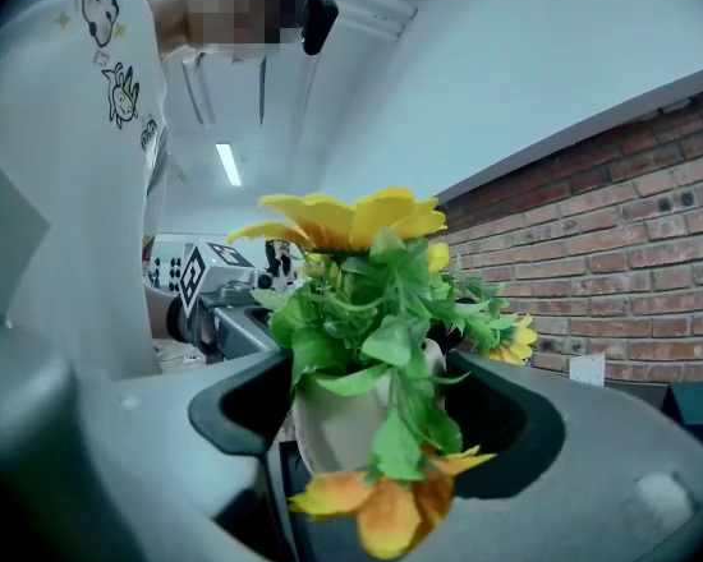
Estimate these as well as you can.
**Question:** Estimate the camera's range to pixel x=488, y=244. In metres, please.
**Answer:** Around 0.600 m

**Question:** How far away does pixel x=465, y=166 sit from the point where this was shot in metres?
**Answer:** Around 0.520 m

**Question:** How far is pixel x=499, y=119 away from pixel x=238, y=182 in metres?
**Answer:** Around 3.454 m

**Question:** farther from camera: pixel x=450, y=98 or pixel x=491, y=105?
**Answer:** Pixel x=450, y=98

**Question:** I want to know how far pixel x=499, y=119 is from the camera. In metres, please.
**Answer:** Around 0.367 m

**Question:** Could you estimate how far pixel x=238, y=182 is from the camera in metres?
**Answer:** Around 2.697 m

